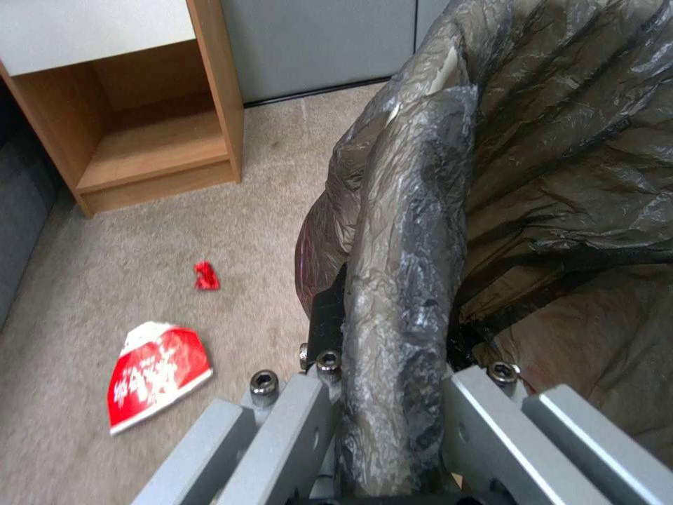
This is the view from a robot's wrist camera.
How far off is the red scrap at (205, 275) from the crushed red-and-white cup at (158, 375)?
A) 8.5 cm B) 18.3 cm C) 39.5 cm D) 85.3 cm
B
What's the depth of the red scrap at (205, 275) in this frame?
A) 31.7 cm B) 66.8 cm C) 46.0 cm
B
What's the camera depth reading for the crushed red-and-white cup at (158, 375)?
A) 52.1 cm B) 80.7 cm
A
What depth would a depth sensor at the camera report for the point at (113, 158)?
A) 12.3 cm B) 23.2 cm C) 43.9 cm D) 83.0 cm
D
Can you measure the point at (54, 310) to the point at (76, 463)?
A) 26.2 cm B) 39.5 cm
A
distance camera the point at (214, 262)
A) 157.5 cm B) 69.6 cm C) 104.7 cm D) 46.3 cm
B
need distance the point at (235, 240) to the point at (38, 54)
A) 8.1 cm B) 23.4 cm C) 39.8 cm D) 13.8 cm
C
